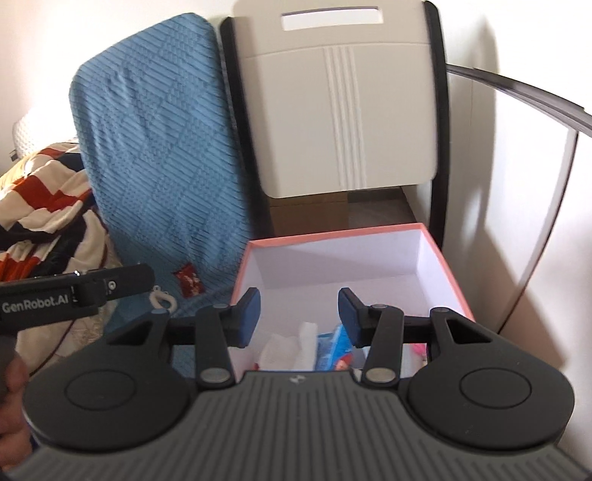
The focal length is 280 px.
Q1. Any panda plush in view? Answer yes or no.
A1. No

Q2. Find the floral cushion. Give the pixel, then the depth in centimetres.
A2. Not in view

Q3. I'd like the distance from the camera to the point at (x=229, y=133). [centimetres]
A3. 41.2

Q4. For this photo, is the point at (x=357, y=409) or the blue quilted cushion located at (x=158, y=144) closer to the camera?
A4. point at (x=357, y=409)

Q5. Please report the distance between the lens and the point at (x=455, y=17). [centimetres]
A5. 41.4

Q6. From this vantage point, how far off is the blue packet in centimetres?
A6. 34.3

